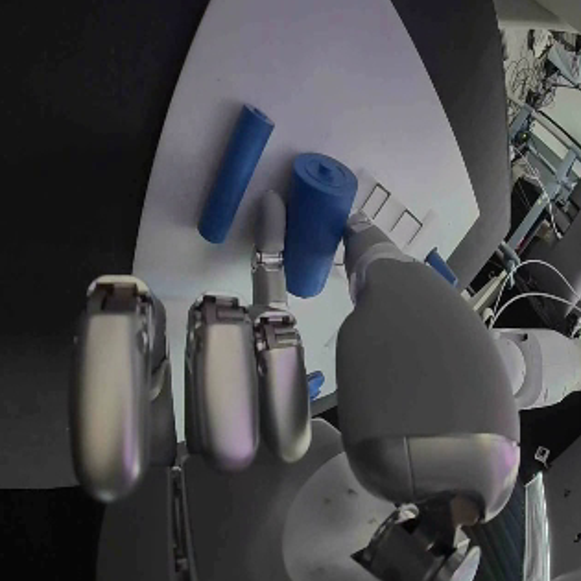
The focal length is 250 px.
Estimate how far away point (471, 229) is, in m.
0.345
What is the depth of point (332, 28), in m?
0.087
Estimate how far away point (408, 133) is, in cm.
15.0
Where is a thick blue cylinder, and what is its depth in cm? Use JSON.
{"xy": [316, 220], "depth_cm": 11.4}
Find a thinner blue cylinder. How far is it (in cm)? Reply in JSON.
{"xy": [233, 172], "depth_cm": 9.7}
